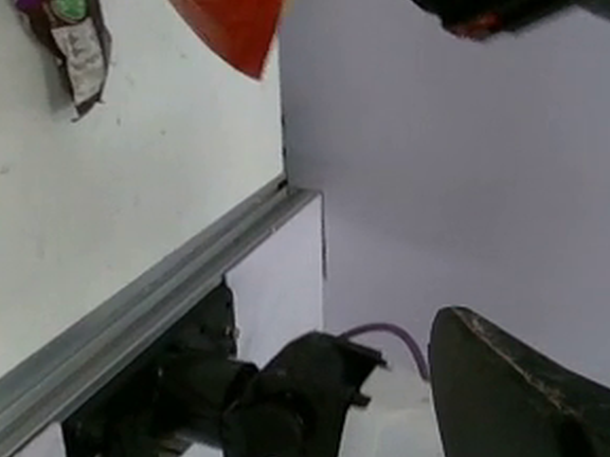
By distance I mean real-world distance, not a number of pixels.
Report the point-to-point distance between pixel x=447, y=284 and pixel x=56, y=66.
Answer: The real-world distance between pixel x=447, y=284 and pixel x=56, y=66 is approximately 459 millimeters.
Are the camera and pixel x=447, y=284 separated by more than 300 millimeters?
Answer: yes
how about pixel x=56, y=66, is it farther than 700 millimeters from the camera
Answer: no
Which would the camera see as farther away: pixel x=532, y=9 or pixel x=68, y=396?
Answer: Of pixel x=532, y=9 and pixel x=68, y=396, the one farther from the camera is pixel x=68, y=396.
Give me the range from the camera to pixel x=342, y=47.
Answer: From the look of it, pixel x=342, y=47 is 724 millimeters from the camera.
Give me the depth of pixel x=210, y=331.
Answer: Pixel x=210, y=331 appears at a camera distance of 628 millimeters.
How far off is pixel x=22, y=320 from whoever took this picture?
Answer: Pixel x=22, y=320 is at a depth of 434 millimeters.
